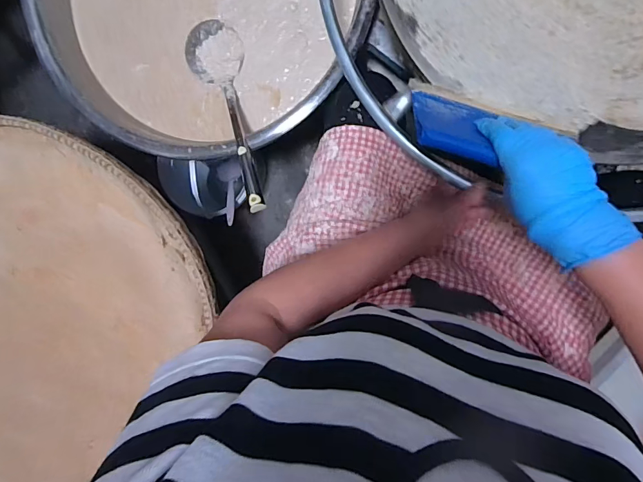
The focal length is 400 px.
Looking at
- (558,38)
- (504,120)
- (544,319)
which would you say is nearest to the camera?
(504,120)

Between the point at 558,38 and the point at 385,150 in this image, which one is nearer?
the point at 558,38

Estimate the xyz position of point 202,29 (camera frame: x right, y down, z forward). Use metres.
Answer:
(-0.216, -0.382, 0.716)

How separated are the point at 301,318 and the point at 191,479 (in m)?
0.211

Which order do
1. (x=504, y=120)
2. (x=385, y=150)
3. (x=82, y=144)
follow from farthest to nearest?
(x=82, y=144)
(x=385, y=150)
(x=504, y=120)

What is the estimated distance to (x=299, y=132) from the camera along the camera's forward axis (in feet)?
3.374

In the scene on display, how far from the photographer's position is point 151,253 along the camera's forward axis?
2.307 ft

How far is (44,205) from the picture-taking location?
2.364 feet

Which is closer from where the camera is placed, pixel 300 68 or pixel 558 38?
pixel 558 38

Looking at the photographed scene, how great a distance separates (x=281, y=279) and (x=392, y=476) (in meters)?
0.227

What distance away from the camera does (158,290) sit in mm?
704

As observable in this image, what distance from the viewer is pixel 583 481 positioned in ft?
0.720

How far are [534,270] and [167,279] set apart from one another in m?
0.586

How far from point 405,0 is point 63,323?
79.8 centimetres

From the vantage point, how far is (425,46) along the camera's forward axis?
46.3 cm

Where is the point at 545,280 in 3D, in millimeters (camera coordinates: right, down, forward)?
(303, 53, 535)

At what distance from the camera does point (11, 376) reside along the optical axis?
2.654ft

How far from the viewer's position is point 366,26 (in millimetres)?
630

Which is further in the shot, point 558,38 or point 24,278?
point 24,278

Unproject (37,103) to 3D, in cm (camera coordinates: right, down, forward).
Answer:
(-81.9, -39.6, 113.9)

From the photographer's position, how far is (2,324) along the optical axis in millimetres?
788

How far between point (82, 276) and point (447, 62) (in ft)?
2.302
